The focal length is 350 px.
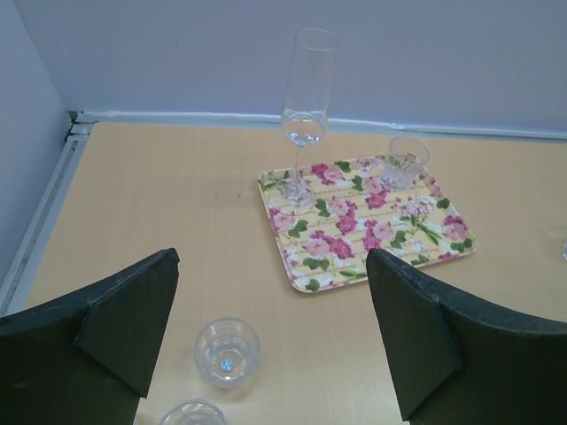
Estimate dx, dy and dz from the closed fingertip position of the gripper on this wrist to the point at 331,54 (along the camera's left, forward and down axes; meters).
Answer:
(-0.053, 0.205, -0.184)

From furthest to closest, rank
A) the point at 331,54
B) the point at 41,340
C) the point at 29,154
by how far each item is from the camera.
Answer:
1. the point at 29,154
2. the point at 331,54
3. the point at 41,340

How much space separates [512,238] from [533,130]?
0.331 m

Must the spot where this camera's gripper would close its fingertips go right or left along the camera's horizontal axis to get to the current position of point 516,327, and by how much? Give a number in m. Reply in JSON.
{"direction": "right", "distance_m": 0.049}

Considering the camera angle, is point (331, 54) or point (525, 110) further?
point (525, 110)

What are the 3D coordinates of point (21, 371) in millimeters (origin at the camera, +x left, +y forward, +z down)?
(48, 63, 28)

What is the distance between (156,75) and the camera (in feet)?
1.934

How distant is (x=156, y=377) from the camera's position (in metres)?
0.374

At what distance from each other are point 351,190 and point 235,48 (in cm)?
29.9

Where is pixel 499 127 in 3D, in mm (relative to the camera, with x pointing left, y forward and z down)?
(-448, 721, -188)

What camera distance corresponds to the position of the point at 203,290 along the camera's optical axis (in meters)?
0.439

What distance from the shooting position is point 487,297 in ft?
1.573

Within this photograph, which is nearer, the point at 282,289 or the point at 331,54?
the point at 331,54

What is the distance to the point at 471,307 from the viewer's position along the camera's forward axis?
8.1 centimetres

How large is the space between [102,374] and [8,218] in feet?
1.653

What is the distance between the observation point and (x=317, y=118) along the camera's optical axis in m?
0.411

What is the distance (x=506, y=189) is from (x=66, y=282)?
705 millimetres

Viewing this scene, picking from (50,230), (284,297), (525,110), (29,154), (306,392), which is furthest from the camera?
(525,110)

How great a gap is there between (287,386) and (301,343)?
1.98 inches

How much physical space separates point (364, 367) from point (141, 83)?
0.569 metres

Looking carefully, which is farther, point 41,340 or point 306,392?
point 306,392

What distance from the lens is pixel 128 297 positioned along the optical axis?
103 mm

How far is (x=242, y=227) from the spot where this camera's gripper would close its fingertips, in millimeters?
357

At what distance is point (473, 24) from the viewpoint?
1.796 feet

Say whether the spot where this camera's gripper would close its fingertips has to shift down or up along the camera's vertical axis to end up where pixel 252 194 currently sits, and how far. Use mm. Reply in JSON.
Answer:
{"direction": "up", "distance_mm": 52}

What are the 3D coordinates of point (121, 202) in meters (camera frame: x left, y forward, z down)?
(0.241, 0.506, -0.022)

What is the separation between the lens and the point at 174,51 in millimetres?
560
